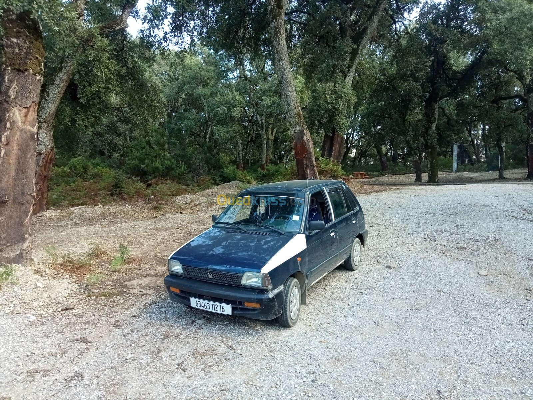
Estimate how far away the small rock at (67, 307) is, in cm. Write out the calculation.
Edge pixels: (58, 308), (74, 307)
Actual span ≈ 22.1 cm
Span in the image = sqrt((74 - 58)^2 + (308 - 307)^2) = 16 px
Focal length ≈ 360 px
Distance = focal length * actual span / span in the image = 360 * 22.1 / 16 = 497.3 cm
